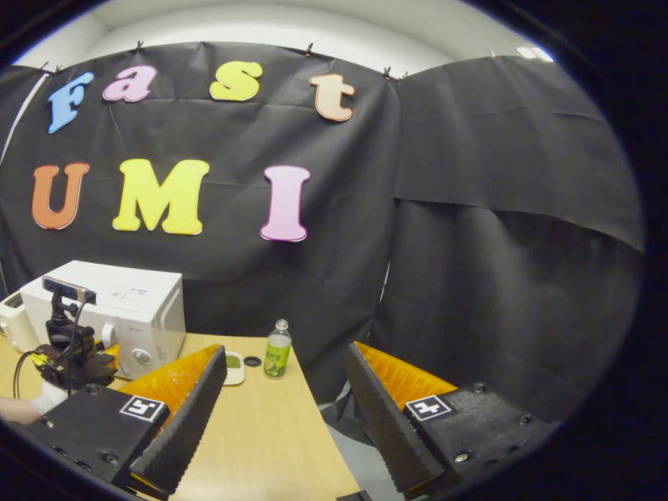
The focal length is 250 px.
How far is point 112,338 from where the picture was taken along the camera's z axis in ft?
0.96

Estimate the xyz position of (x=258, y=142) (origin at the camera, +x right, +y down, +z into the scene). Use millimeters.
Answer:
(-254, -456, 768)

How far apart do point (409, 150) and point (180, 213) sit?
0.93 m

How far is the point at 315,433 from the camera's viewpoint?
37.2 cm

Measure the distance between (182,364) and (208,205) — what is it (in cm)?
77.7

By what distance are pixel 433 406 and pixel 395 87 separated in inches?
51.64

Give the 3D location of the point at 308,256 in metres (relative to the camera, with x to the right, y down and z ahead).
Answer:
(-0.096, 0.026, 0.903)

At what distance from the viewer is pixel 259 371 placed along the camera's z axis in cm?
56.2

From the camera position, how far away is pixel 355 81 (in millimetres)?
843

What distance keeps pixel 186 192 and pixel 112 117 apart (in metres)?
0.51

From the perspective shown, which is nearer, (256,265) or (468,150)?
(468,150)

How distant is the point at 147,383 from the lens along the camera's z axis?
0.229 ft

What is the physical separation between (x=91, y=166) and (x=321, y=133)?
90.5cm

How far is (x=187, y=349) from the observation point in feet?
1.89

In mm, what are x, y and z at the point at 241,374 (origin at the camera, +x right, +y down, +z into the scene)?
(-226, 376, 521)

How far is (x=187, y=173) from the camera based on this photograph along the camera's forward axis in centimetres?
69.6

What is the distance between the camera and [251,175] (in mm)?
783

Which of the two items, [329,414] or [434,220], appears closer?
[434,220]

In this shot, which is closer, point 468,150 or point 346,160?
point 468,150

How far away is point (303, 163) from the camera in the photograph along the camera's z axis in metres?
0.83

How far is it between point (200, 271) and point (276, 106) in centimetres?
77.8
